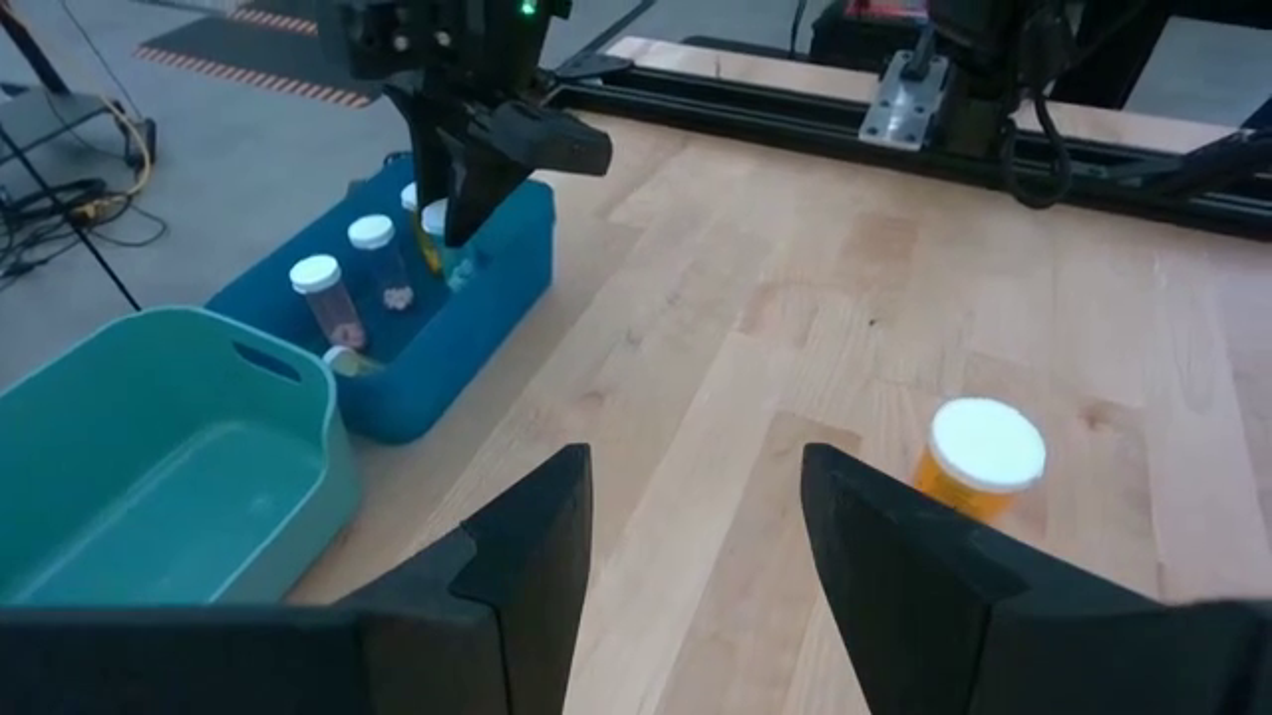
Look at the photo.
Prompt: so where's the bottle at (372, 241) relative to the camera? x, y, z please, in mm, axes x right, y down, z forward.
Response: (-160, -73, 384)

